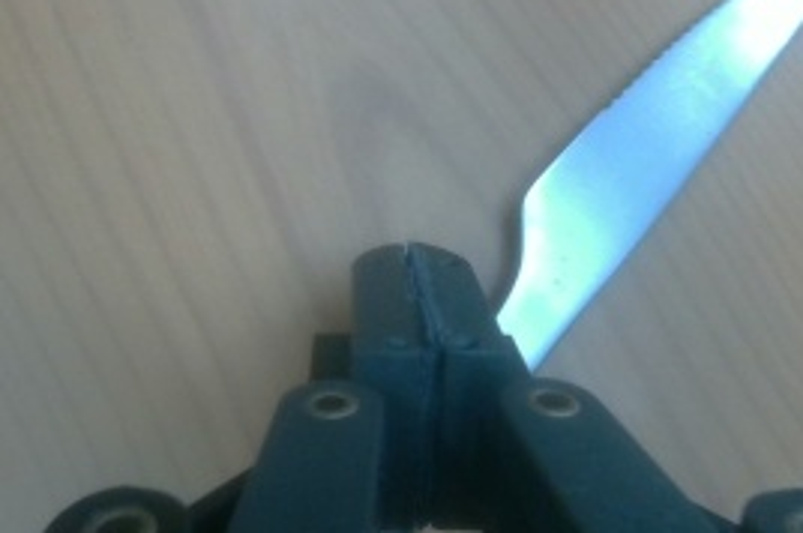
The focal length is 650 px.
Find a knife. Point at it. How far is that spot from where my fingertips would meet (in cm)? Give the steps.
Where the fingertips would meet: at (397, 289), depth ≈ 11.2 cm
Knife: at (675, 118), depth ≈ 13.0 cm
Forward = object depth - fingertip depth = 13.0 - 11.2 = 1.8 cm
Right of the fingertips ≈ 5.7 cm
Down from the fingertips ≈ -3.3 cm
Straight-line distance = sqrt(forward^2 + right^2 + down^2) = sqrt(1.8^2 + 5.7^2 + (-3.3)^2) = 6.8 cm
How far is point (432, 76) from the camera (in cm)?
12.6
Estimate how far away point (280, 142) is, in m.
0.12
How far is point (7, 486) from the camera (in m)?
0.11
